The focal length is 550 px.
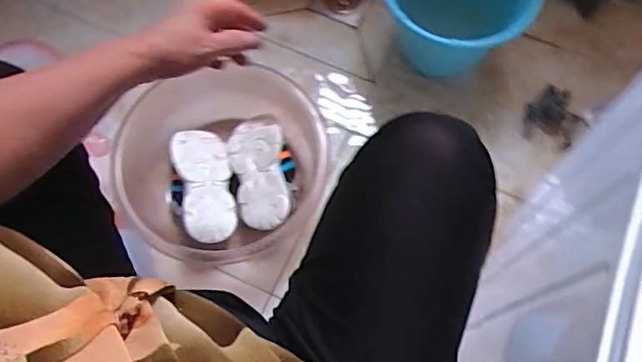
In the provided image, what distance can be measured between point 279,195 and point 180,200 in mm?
162

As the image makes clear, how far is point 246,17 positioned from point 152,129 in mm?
421

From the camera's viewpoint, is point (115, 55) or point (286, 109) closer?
point (115, 55)

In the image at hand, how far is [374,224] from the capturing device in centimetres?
44.9

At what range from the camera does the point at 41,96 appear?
0.43 meters

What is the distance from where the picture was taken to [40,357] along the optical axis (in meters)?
0.23

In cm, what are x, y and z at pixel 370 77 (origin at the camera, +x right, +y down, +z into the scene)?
(8.8, -18.2, 97.5)

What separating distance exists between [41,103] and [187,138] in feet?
1.52

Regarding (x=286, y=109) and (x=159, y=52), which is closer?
(x=159, y=52)

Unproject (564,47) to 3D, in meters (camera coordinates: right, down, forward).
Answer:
(0.445, -0.244, 1.007)

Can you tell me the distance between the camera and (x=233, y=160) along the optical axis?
2.844 feet

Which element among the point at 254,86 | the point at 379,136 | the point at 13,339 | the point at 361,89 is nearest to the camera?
the point at 13,339

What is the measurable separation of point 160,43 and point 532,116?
660mm

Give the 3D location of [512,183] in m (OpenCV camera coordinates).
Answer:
(0.304, 0.005, 0.876)

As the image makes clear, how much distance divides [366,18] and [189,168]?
0.42m

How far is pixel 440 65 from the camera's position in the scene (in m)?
0.97

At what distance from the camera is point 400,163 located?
1.441 ft

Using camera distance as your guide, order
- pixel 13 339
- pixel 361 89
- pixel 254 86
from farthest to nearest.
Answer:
pixel 361 89
pixel 254 86
pixel 13 339

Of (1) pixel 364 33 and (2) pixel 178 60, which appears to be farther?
(1) pixel 364 33

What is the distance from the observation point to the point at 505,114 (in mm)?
939

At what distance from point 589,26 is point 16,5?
3.660 feet

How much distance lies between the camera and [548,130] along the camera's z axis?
0.93m

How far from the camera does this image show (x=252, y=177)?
33.42 inches
